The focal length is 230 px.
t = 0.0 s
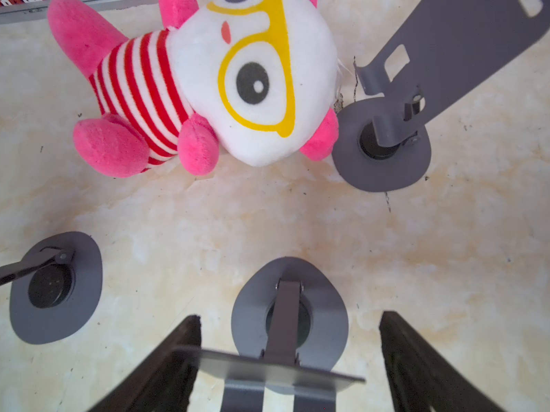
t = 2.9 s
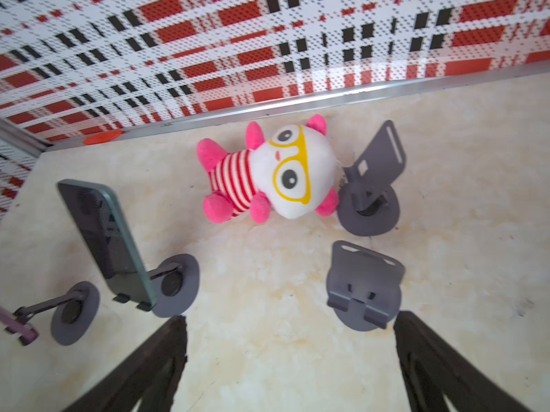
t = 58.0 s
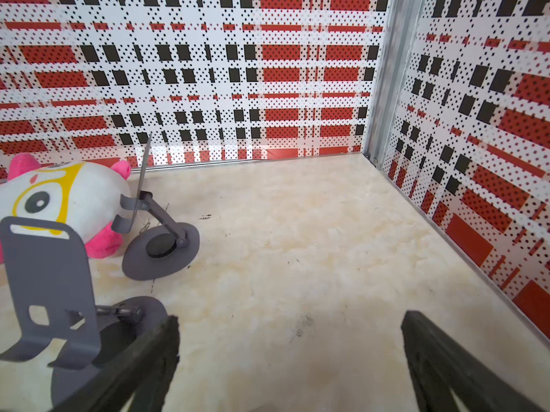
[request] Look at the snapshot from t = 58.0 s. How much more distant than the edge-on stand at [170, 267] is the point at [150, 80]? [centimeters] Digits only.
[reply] 14.6
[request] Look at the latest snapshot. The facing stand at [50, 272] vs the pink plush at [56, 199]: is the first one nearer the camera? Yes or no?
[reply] yes
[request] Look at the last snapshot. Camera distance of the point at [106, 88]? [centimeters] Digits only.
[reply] 41.2
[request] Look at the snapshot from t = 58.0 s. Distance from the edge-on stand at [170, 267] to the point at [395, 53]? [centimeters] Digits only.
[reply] 47.1
